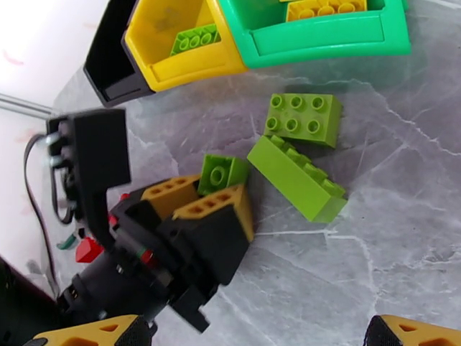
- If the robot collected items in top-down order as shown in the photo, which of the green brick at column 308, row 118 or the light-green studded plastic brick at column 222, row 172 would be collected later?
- the light-green studded plastic brick
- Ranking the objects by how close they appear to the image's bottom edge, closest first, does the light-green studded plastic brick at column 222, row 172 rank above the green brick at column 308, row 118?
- yes
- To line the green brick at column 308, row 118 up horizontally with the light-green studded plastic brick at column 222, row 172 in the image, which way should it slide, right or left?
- left
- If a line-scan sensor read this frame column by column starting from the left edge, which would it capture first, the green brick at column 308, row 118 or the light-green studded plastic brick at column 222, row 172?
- the light-green studded plastic brick
